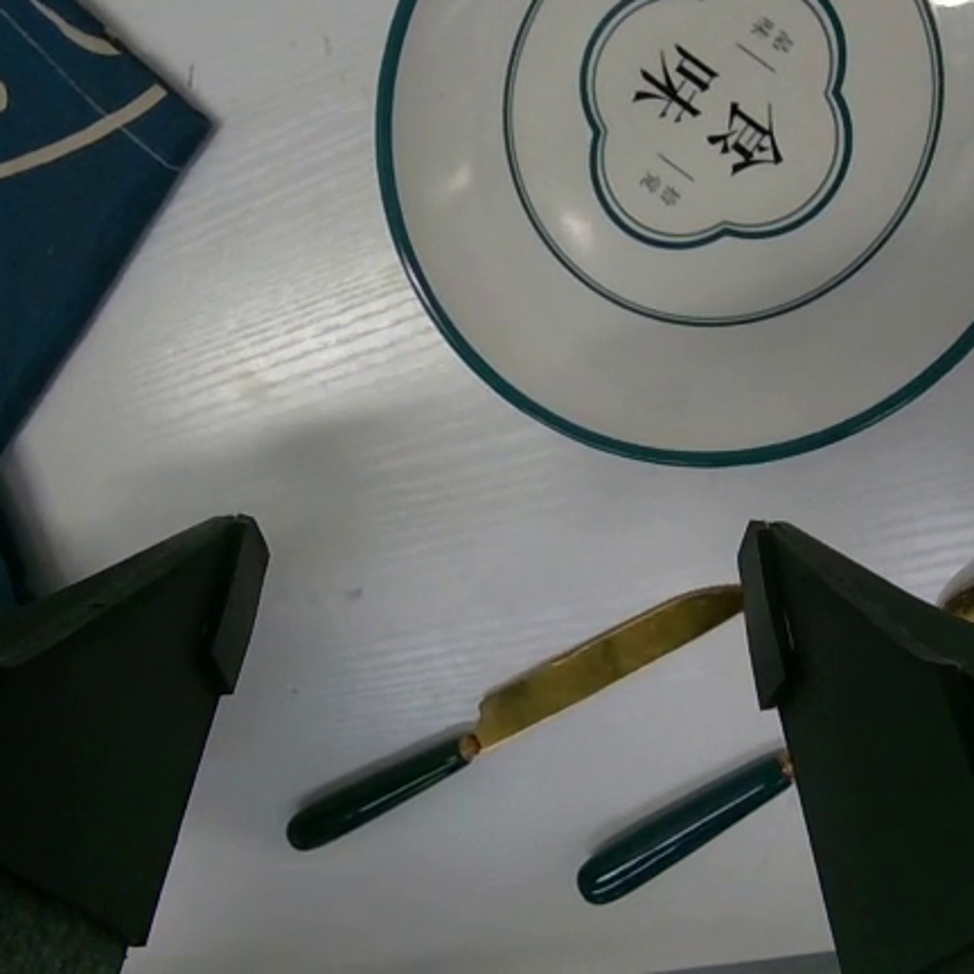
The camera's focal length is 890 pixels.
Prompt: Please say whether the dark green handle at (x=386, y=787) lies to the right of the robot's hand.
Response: No.

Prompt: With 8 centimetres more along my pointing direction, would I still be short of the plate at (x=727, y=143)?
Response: Yes.

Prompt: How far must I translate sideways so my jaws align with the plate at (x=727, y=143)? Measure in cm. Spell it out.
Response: Six centimetres right.

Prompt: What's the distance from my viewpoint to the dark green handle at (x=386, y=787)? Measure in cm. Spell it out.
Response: Thirty-one centimetres.

